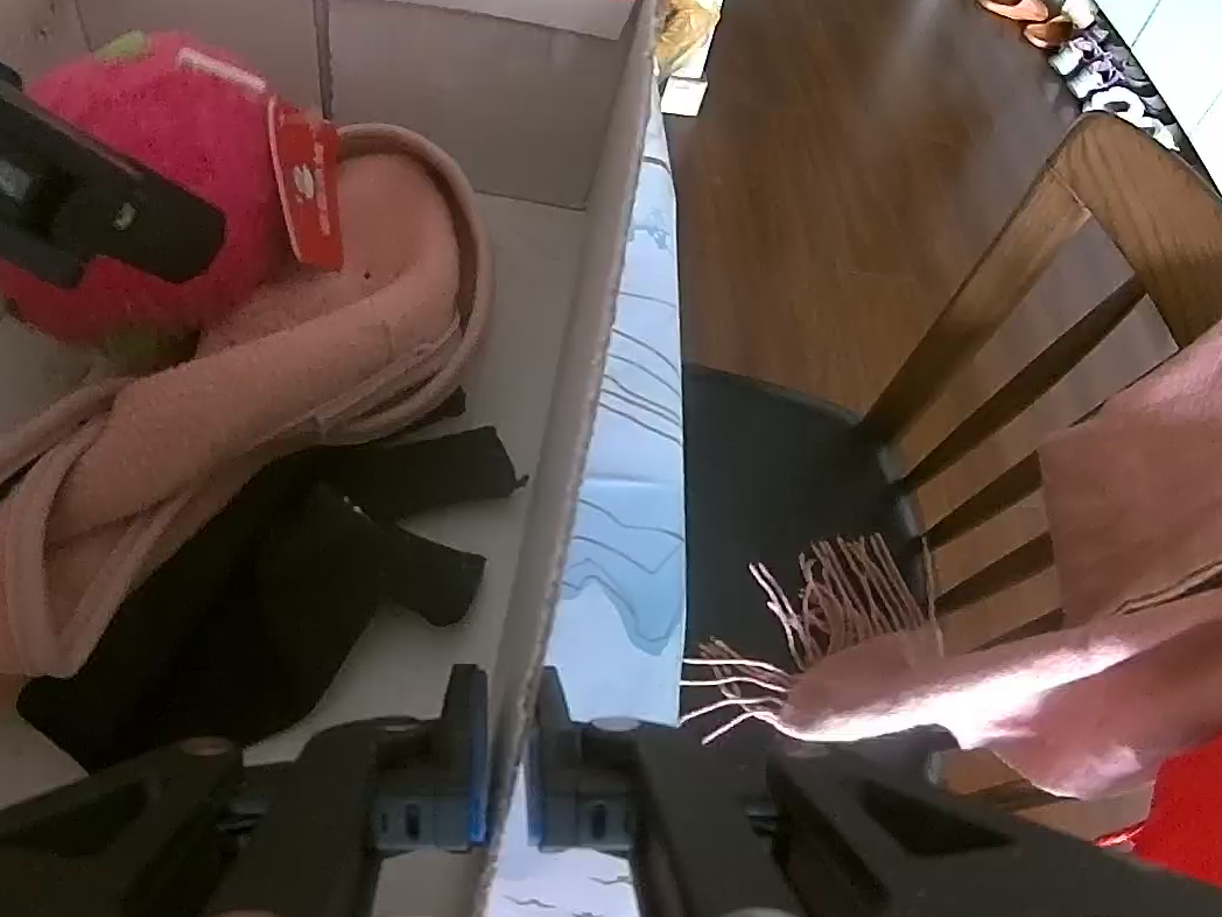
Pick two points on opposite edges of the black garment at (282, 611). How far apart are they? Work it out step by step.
True size ≈ 5.4 cm
Opposite edges: (221, 513), (329, 686)
Size in pixels = √((329 − 221)² + (686 − 513)²) = 204 px
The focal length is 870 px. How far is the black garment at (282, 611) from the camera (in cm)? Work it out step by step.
Depth = focal length × true size / size in pixels = 870 × 5.4 / 204 = 23.0 cm
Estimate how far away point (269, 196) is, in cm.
20.0
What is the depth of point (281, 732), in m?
0.221
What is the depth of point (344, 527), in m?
0.224
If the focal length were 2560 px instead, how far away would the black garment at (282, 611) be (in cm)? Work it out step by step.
Depth = focal length × true size / size in pixels = 2560 × 5.4 / 204 = 67.8 cm
